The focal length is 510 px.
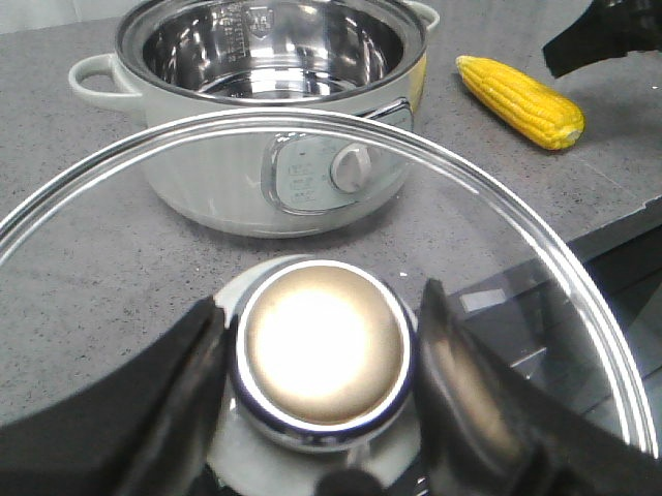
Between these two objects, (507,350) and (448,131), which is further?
(448,131)

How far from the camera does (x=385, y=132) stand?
220mm

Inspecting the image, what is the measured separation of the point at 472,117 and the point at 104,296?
410mm

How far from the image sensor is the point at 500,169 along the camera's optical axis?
49.2 centimetres

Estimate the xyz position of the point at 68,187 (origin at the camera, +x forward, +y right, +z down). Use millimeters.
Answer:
(173, -89, -13)

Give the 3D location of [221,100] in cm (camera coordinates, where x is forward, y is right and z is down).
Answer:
(31.7, -6.8, -7.7)

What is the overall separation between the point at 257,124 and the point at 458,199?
291 millimetres

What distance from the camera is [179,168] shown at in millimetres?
364

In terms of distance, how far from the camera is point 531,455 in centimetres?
7.0

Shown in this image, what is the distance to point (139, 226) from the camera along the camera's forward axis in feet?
1.392

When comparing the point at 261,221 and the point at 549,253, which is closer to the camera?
the point at 549,253

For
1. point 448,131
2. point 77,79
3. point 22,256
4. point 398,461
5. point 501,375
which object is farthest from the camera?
point 448,131

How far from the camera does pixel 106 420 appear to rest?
0.229 ft

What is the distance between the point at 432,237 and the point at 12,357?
1.034 feet

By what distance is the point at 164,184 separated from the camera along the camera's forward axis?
387 millimetres

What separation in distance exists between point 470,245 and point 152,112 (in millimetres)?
264

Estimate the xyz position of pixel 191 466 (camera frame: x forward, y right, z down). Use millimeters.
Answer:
(93, -25, 44)

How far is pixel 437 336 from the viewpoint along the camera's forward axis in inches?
4.07

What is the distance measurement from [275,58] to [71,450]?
1.607 feet

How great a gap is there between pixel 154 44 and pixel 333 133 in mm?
270

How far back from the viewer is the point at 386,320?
0.113 meters

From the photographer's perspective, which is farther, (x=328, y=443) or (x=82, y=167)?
(x=82, y=167)

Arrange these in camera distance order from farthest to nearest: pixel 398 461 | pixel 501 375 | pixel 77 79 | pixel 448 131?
pixel 448 131
pixel 77 79
pixel 398 461
pixel 501 375
